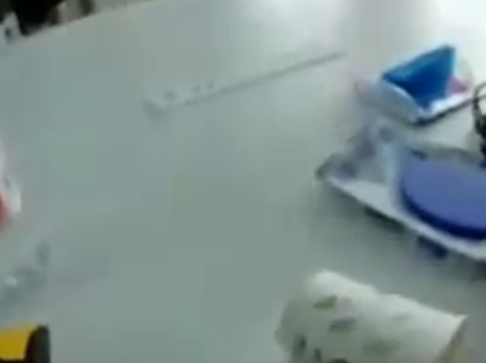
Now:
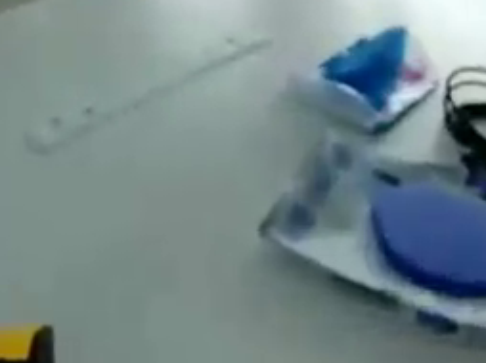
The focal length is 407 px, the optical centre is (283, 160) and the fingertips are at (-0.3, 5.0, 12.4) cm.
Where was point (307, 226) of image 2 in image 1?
[352, 175]
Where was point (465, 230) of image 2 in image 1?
[469, 194]
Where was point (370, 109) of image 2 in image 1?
[415, 107]
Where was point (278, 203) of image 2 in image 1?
[331, 158]
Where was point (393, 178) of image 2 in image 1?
[422, 154]
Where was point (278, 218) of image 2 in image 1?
[330, 168]
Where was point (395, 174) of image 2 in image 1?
[424, 152]
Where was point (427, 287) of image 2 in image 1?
[432, 224]
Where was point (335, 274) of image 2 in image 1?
[367, 206]
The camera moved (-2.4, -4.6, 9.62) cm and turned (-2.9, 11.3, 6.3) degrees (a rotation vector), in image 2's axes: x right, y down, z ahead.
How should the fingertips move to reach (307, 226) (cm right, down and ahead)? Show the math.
Same point in image 1: (352, 175)
Lens distortion: small
With the camera's turn undone = (352, 175) rotated by (2.9, -11.3, -6.3) degrees = (271, 151)
Shift in y = 151 - 226 = -75 px
Pixels from centre = 151 - 160 = -9 px
Depth = (focal length · move down - pixels from centre · move ahead) / shift = (407 · (-4.6) - (-9) · 9.62) / (-75) = (-1872.2 - (-86.58)) / (-75) = -1785.62 / (-75) = 23.8 cm
Right of the camera = (x - centre x) · depth / focal length = (307 - 283) · 23.8 / 407 = 1.4 cm
Down from the camera = (y - centre y) · depth / focal length = (226 - 160) · 23.8 / 407 = 3.9 cm
Offset = (right, down, depth) - fingertips = (1.4, 3.9, 23.8) - (-0.3, 5.0, 12.4) = (1.7, -1.1, 11.4) cm
Would closing now pinch that exact spot? no
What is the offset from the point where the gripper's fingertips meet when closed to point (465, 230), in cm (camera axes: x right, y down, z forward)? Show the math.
Same point in image 1: (469, 194)
Lens distortion: large, but it mostly cancels out here
With the camera's turn undone = (469, 194) rotated by (2.9, -11.3, -6.3) degrees = (380, 157)
Shift in x = 380 - 465 = -85 px
Pixels from centre = 380 - 283 = 97 px
Depth = (focal length · move right - pixels from centre · move ahead) / shift = (407 · (-2.4) - 97 · 9.62) / (-85) = (-976.8 - 933.14) / (-85) = -1909.94 / (-85) = 22.5 cm
Right of the camera ≈ 11.0 cm
Down from the camera ≈ 4.2 cm
Offset = (right, down, depth) - fingertips = (11.0, 4.2, 22.5) - (-0.3, 5.0, 12.4) = (11.3, -0.8, 10.1) cm
Would closing now pinch that exact spot? no
